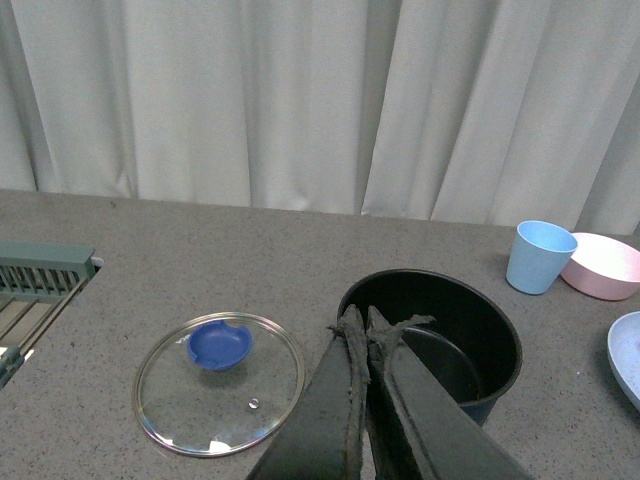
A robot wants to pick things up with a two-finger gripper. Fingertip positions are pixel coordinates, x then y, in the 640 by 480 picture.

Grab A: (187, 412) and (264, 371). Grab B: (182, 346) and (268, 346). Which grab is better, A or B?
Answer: B

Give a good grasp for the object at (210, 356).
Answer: [[178, 371], [263, 357]]

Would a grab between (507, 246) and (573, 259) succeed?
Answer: Yes

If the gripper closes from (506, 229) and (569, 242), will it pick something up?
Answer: No

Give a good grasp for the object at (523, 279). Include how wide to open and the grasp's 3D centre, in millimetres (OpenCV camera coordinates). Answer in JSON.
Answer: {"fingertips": [[506, 241], [575, 265]], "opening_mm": 90, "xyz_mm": [304, 8, 547]}

